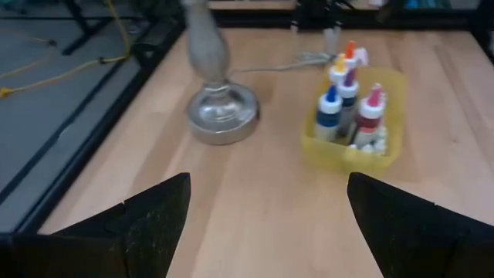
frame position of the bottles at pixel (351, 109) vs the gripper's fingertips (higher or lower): higher
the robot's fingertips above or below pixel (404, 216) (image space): above
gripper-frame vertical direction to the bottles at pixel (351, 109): down
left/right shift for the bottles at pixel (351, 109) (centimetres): 13.8 right
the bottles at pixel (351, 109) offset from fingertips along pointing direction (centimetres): 26.2
